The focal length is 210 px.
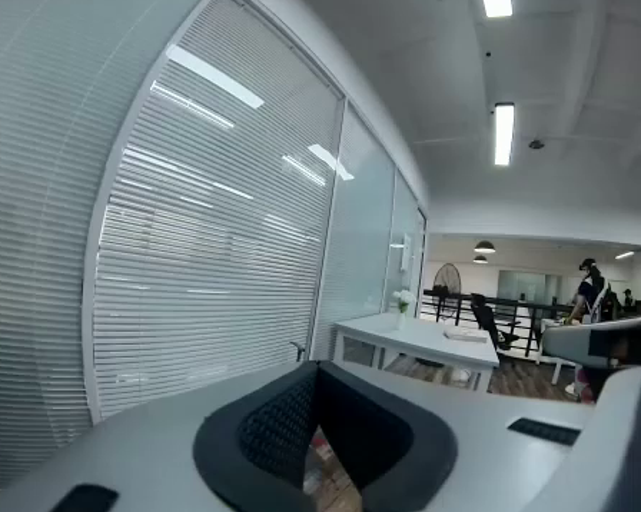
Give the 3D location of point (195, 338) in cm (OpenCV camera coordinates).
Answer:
(-43.0, 28.3, 65.7)

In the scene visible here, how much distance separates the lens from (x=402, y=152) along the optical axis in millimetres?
2169

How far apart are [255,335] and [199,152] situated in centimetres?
73.4

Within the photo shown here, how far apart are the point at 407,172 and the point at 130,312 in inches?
102.32

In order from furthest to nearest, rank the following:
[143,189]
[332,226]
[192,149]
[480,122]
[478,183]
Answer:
[478,183], [480,122], [332,226], [192,149], [143,189]

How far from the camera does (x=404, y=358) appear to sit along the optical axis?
250.0cm

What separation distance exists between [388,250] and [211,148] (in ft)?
5.419

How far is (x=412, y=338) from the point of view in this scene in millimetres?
1123

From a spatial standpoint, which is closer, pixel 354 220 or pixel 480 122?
pixel 354 220

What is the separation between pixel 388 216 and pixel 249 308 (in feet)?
4.974

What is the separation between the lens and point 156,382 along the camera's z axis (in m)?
0.538

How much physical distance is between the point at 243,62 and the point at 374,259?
1.515 m

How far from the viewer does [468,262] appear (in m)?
3.589

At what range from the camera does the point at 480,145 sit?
2420mm

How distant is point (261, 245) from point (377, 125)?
1.500 metres

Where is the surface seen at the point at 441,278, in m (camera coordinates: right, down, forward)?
(1.465, 0.269, 2.410)

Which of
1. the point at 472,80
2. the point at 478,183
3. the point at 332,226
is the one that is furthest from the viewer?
the point at 478,183

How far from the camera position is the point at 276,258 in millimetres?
939

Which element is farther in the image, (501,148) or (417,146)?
(417,146)

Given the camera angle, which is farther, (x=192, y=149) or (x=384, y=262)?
(x=384, y=262)

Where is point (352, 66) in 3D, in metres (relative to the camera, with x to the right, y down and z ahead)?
(0.248, -1.474, 1.348)

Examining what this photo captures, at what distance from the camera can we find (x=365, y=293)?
1.610 m

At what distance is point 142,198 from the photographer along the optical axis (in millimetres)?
514
